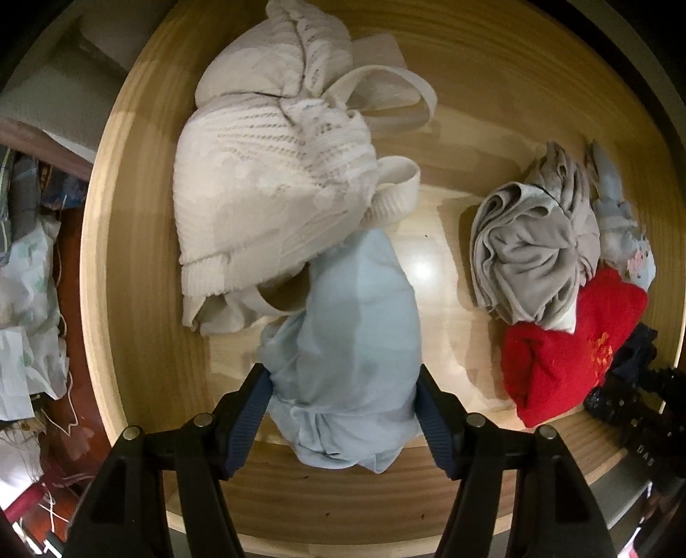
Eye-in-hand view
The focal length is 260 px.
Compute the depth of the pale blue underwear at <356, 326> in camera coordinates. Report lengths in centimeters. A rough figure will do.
approx. 9 centimeters

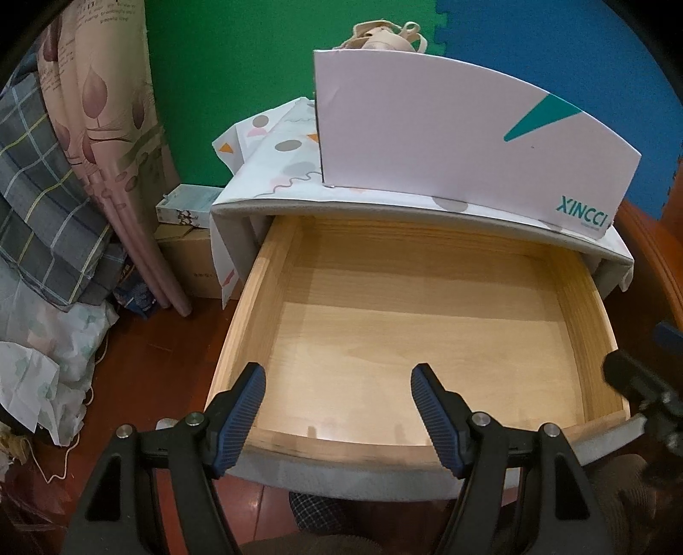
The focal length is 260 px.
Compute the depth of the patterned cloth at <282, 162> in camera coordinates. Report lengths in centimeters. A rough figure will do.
approx. 24 centimeters

